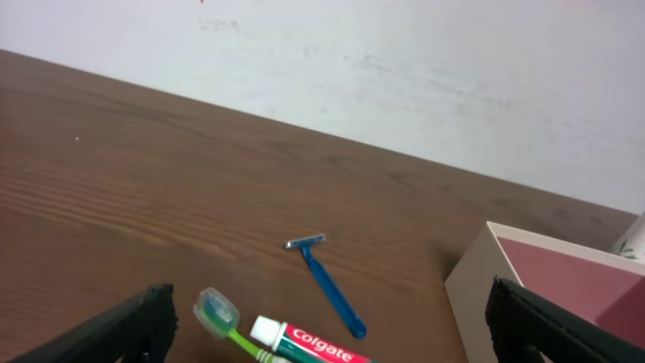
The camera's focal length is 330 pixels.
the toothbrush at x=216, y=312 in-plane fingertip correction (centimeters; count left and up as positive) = [+8.1, -12.4]
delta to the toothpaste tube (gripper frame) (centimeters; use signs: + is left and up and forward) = [+2.2, -14.1, +9.3]
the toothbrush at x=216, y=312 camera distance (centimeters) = 24.5
